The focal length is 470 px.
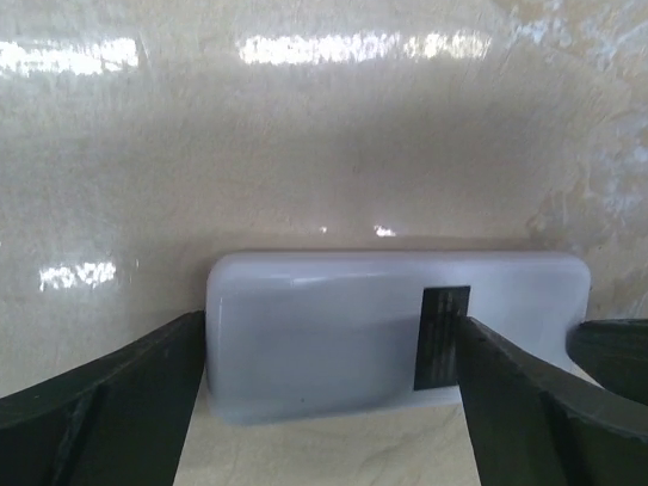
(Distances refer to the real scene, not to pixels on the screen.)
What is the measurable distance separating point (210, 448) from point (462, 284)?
105mm

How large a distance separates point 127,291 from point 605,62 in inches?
7.04

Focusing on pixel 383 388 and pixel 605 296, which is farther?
pixel 605 296

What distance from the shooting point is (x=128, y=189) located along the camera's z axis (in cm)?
14.0

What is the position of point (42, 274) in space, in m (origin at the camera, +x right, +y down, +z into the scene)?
(-0.083, 0.009, 0.142)

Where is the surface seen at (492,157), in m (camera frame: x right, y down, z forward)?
(0.058, -0.030, 0.158)

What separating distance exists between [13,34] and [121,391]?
9.8 centimetres

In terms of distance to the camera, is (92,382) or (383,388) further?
(383,388)

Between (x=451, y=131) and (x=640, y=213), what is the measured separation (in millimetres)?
89

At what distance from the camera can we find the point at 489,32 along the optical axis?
148 millimetres

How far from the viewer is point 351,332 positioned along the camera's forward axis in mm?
144

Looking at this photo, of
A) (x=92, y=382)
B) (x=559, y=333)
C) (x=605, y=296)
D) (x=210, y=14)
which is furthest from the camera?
(x=605, y=296)

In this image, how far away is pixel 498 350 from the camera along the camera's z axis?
0.107m

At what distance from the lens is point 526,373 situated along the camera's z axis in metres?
0.093

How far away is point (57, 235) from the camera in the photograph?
14.0 cm

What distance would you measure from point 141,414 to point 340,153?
92 millimetres

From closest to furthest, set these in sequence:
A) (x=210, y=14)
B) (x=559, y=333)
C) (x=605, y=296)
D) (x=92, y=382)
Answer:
(x=92, y=382) < (x=210, y=14) < (x=559, y=333) < (x=605, y=296)

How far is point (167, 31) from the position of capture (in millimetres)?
132

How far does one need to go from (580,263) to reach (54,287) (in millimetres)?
174

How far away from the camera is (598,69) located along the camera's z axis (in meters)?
0.157

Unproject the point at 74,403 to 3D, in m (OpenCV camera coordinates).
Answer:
(-0.043, 0.027, 0.082)

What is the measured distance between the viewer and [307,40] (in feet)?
0.455

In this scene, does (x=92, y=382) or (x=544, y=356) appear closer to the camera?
(x=92, y=382)
